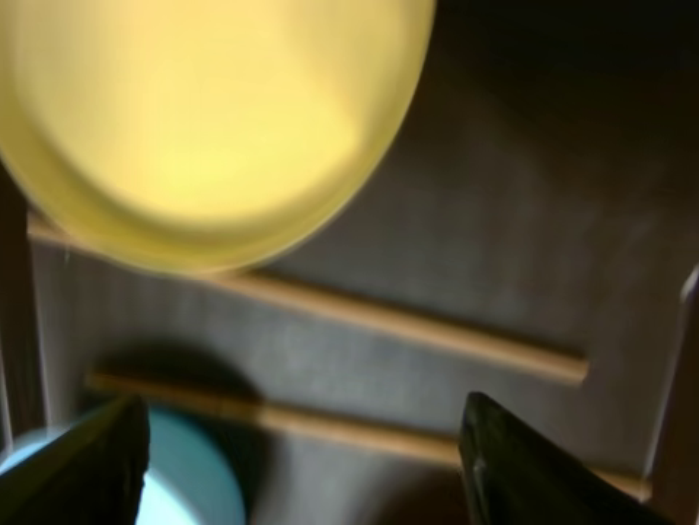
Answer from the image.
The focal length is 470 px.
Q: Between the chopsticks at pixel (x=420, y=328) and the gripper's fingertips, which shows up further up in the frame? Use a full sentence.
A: In the frame, the chopsticks at pixel (x=420, y=328) appears further up.
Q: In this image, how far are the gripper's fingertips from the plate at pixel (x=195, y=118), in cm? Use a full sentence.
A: The plate at pixel (x=195, y=118) is located 14.0 cm from the end effector's fingertips.
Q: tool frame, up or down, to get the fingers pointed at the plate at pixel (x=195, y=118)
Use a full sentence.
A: In the gripper frame, the vertical direction toward the plate at pixel (x=195, y=118) is up.
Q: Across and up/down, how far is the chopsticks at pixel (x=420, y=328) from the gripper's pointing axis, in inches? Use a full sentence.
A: The sideways and vertical offset from the gripper's axis to the chopsticks at pixel (x=420, y=328) is 1.8 in right and 1.2 in down.
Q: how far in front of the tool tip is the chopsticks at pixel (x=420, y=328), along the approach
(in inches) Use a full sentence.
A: For the fingertips to be even with the chopsticks at pixel (x=420, y=328), the arm must advance 3.4 in.
